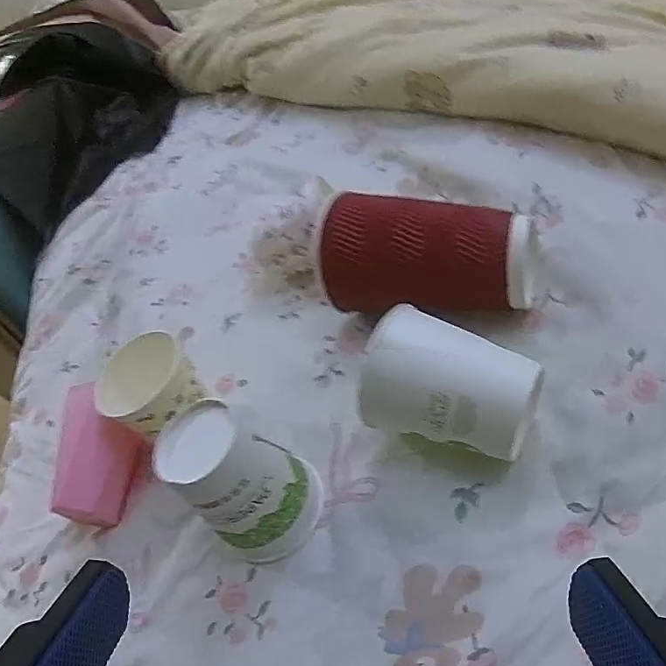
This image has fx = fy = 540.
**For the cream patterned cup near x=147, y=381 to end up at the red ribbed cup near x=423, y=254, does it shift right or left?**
right

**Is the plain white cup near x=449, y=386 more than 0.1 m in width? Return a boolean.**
False

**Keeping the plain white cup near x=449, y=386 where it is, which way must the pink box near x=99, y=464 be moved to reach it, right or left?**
right

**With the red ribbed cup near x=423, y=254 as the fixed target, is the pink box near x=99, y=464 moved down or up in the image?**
up

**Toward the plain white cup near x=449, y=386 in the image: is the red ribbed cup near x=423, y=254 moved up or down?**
down

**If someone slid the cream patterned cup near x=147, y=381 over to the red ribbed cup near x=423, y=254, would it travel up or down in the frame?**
up

